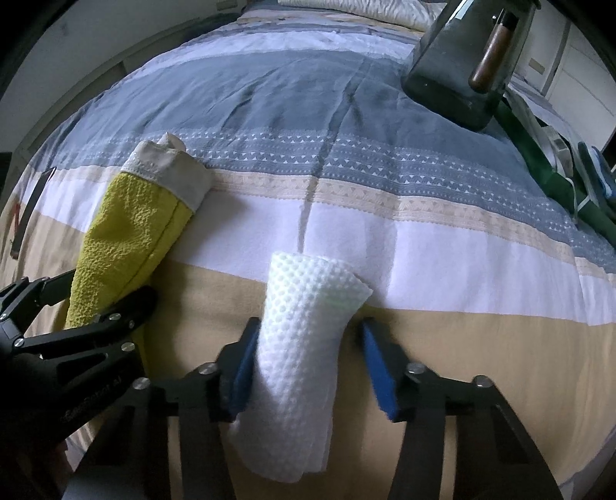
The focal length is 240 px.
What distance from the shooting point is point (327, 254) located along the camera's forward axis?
126 millimetres

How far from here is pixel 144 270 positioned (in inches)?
4.48

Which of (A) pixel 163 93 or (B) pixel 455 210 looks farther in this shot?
(A) pixel 163 93

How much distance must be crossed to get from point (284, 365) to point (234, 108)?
231mm

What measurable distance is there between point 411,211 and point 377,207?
0.87 inches

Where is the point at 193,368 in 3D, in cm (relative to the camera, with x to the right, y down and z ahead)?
(-5.9, 5.3, 10.2)

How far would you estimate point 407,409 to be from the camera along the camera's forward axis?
6.2 cm

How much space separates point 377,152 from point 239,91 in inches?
7.12

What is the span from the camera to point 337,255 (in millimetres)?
126

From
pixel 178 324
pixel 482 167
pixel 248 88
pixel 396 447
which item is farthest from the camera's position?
pixel 248 88

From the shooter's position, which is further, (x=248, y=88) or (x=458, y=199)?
(x=248, y=88)

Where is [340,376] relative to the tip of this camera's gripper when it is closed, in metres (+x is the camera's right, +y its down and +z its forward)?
(0.013, 0.016, -0.028)

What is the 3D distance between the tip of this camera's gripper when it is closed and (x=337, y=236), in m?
0.054

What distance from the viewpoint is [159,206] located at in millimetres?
115

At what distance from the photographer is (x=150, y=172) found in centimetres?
10.8

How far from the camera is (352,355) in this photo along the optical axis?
0.106 m

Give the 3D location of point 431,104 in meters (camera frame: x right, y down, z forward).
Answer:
(0.143, -0.190, 0.207)

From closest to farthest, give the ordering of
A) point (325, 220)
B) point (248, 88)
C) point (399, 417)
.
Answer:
point (399, 417), point (325, 220), point (248, 88)

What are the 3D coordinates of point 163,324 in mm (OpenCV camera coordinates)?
(-81, 33, 111)

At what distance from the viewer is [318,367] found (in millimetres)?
89

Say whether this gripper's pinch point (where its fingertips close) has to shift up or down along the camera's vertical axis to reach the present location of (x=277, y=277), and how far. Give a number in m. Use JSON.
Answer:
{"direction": "up", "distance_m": 0.031}

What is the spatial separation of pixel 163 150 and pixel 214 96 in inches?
6.28

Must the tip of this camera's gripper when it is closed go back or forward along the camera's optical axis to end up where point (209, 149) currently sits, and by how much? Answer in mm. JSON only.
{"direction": "forward", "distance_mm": 35}

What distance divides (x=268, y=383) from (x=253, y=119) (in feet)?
0.668

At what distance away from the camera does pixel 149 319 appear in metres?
0.112

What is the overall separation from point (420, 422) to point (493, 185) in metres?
0.194

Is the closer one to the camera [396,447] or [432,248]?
[396,447]
